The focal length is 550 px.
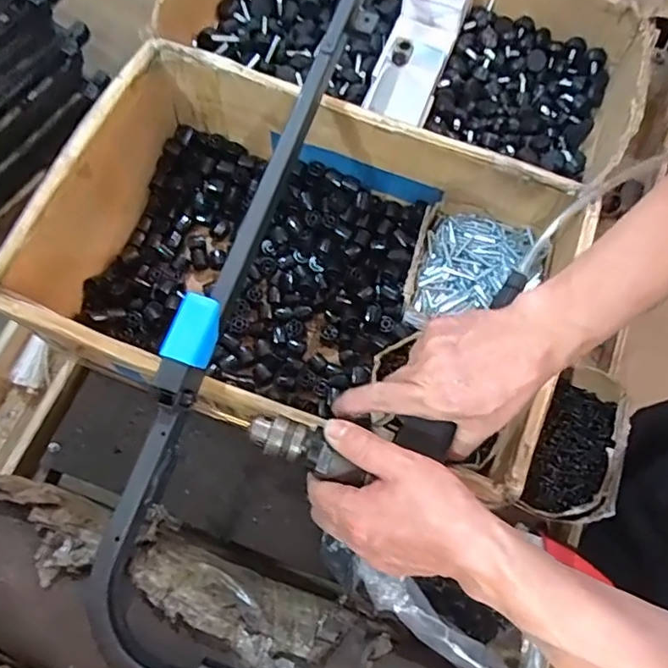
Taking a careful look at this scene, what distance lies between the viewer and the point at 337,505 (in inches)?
16.07

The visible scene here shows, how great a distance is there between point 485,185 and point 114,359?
1.409ft

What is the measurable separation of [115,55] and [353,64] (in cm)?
128.8

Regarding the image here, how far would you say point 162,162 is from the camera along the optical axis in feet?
2.399

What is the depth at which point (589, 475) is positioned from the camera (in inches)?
24.24

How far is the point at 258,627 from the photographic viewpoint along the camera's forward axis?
1.387ft

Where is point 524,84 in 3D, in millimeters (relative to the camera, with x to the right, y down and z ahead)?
(272, -355, 798)

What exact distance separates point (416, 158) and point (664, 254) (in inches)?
12.82

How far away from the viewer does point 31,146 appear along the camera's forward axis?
1443mm

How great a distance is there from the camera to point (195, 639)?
0.415 meters

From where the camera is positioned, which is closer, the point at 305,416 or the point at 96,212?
the point at 305,416

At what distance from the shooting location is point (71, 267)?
621 millimetres

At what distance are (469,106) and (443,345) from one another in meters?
0.485

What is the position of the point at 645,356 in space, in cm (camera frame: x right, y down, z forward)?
(65.8, 4.9, 114.5)

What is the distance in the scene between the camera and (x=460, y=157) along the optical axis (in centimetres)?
59.8

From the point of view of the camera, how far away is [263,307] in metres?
0.698

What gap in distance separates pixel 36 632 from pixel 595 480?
560 mm

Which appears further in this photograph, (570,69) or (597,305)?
(570,69)

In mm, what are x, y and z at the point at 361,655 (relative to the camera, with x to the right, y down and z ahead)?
(22, 256, 429)

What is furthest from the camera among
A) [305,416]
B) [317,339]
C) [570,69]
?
[570,69]

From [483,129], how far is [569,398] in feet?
1.241

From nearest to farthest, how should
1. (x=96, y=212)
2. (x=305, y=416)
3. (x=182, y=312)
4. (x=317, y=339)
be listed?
1. (x=182, y=312)
2. (x=305, y=416)
3. (x=96, y=212)
4. (x=317, y=339)

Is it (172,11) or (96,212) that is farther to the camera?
(172,11)
